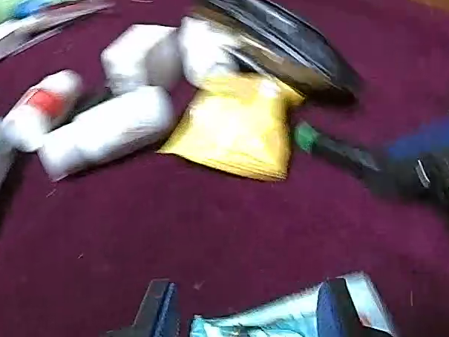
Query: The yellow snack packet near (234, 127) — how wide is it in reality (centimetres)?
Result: 6.0 centimetres
